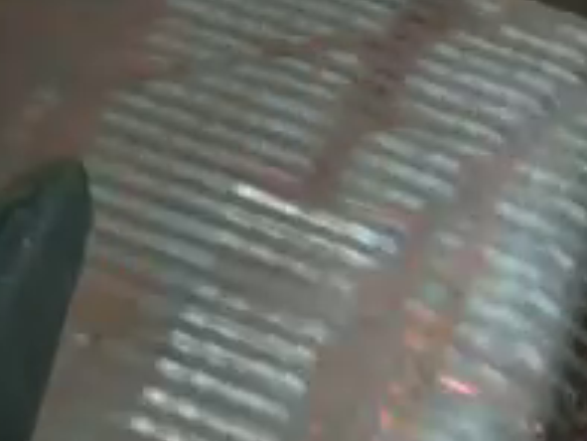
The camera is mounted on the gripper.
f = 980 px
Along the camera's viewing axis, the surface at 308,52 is 437mm out.
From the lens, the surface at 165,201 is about 409mm away.
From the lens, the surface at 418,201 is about 412mm away.
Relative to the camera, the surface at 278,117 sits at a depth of 427mm.
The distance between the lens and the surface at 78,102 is 425mm.
